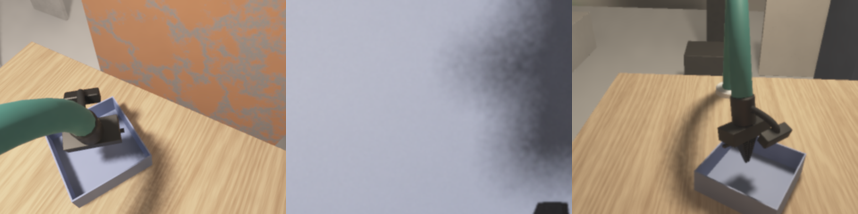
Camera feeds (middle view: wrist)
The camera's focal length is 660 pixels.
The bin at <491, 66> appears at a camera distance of 6 inches.
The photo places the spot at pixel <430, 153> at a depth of 6 inches.
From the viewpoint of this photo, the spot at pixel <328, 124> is 6 inches away.
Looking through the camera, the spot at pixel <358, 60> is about 6 inches away.
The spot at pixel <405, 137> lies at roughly 6 inches from the camera.
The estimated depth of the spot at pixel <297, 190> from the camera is 7 inches.
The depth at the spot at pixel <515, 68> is 6 inches.
